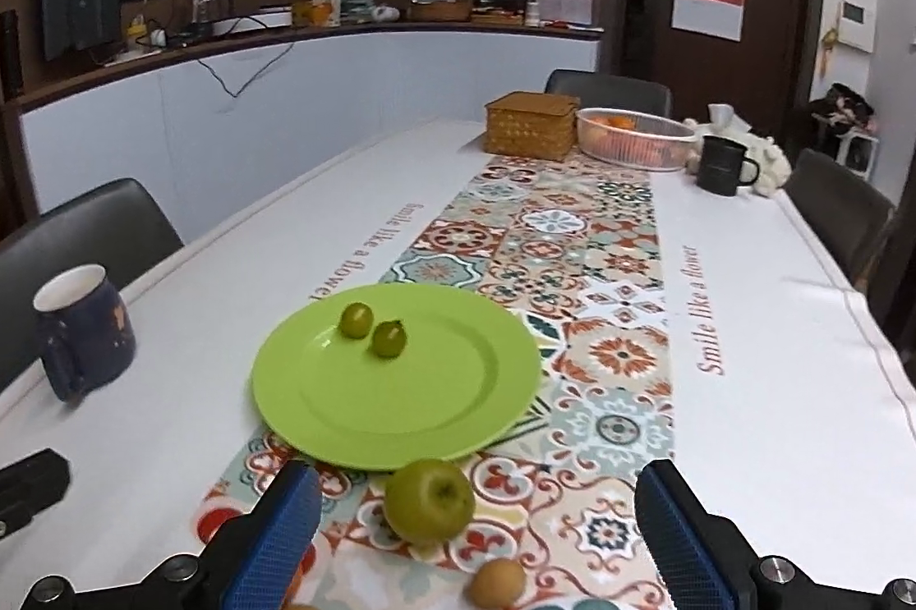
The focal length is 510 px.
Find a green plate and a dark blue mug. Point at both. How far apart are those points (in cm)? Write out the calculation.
Green plate: pixel (349, 407), depth ≈ 35.2 cm
Dark blue mug: pixel (85, 329), depth ≈ 32.3 cm
Gap in the image plane ≈ 23.6 cm
Depth gap = 35.2 - 32.3 = 2.9 cm
Total distance = √(gap in the image plane² + depth gap²) = √(23.6² + 2.9²) = 23.8 cm
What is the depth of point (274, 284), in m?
0.50
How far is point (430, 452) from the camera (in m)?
0.30
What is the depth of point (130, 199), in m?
0.54
